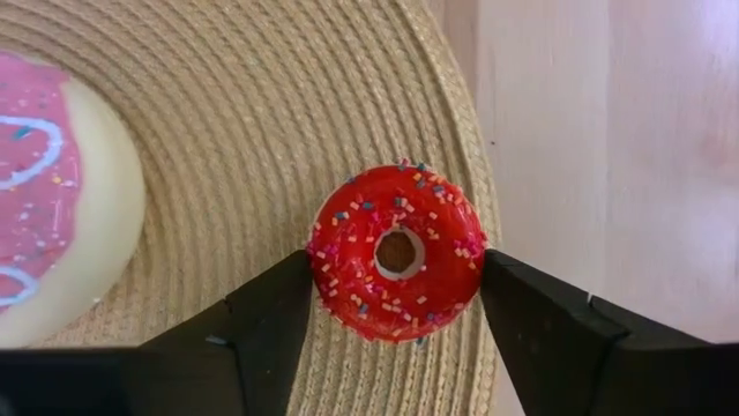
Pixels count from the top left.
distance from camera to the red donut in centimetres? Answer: 9.7
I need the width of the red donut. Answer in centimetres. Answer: 4.6
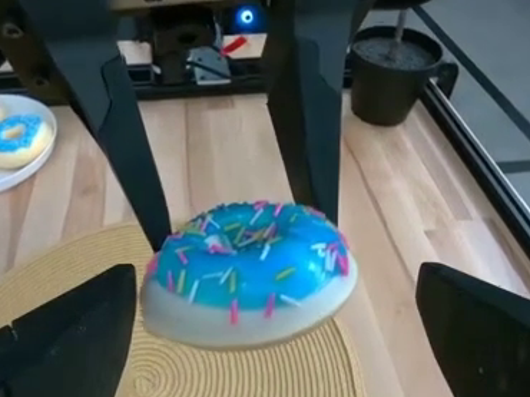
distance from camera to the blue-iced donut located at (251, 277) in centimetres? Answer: 8.7
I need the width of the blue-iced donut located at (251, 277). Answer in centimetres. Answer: 4.3
